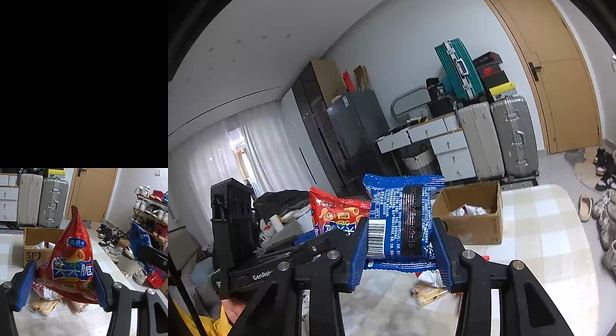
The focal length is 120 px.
In terms of distance from the camera, by what margin does the grey suitcase at (53, 202) exceed the big red chip bag at (71, 262)? [centimetres] Roughly is fine. Use a full sentence.
Along the optical axis, the grey suitcase at (53, 202) is offset behind the big red chip bag at (71, 262) by 147 centimeters.
please estimate depth for the small yellow wrapped cake at (43, 305)
[centimetres] Roughly is fine. Use a full sentence.
The small yellow wrapped cake at (43, 305) has a depth from the camera of 38 centimeters.
Of the open cardboard box at (34, 253) and the white suitcase at (29, 200), which sits deeper in the scene? Use a full sentence.
Comparing the open cardboard box at (34, 253) with the white suitcase at (29, 200), the object at greater depth is the white suitcase.
ok so the shoe rack at (157, 212) and the brown door at (97, 169), which one is further away from the camera in this shot
Use a full sentence.
Of the two, the shoe rack at (157, 212) and the brown door at (97, 169), the farther is the brown door.
How do pixel (0, 223) and pixel (151, 304) compare, which is closer to the camera? Use a full sentence.
Looking at pixel (0, 223) and pixel (151, 304), the camera sits closer to pixel (151, 304).
How far off is pixel (51, 219) from whoever took this picture? [centimetres] Roughly is fine. Use a full sentence.
The distance between the lens and pixel (51, 219) is 171 centimeters.
